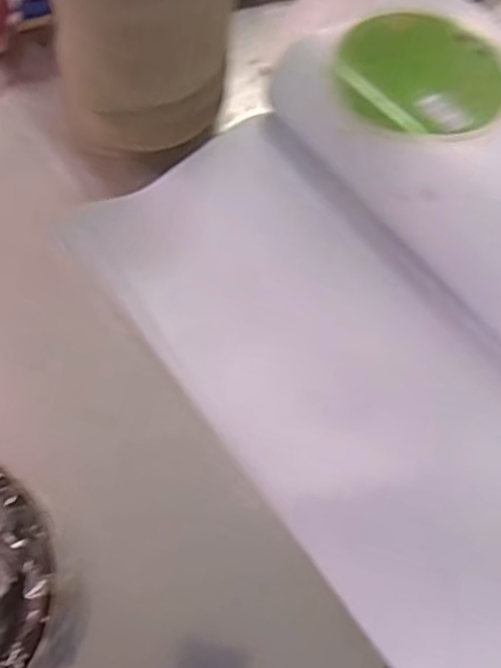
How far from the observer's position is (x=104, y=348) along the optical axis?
506 mm

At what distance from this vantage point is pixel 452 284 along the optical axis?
0.48 meters

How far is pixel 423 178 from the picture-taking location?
1.656 feet

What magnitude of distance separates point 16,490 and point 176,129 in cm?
36.9

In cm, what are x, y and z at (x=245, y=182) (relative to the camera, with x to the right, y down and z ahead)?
(-0.7, -11.4, 52.2)

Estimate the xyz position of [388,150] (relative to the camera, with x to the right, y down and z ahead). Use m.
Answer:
(0.099, -0.132, 0.516)

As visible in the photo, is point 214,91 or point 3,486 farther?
point 214,91

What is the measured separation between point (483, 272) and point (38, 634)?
0.39 meters

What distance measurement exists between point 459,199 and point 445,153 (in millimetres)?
38

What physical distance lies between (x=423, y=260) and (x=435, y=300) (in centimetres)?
3.1

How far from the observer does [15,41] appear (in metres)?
0.63

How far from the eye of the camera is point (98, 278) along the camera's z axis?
50.4 centimetres

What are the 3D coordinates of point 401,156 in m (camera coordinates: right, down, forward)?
(0.108, -0.126, 0.513)

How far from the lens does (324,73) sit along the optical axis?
1.749ft

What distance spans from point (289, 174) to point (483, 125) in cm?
14.1

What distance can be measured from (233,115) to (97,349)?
25.6 centimetres

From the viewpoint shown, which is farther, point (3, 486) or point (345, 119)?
point (345, 119)

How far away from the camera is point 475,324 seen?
47.7cm

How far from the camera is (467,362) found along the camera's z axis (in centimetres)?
47.6

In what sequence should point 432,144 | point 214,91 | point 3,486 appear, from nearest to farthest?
point 3,486 → point 432,144 → point 214,91

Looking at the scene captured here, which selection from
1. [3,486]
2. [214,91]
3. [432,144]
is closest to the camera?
[3,486]

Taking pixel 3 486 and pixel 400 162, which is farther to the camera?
pixel 400 162

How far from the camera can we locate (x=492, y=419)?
1.536ft
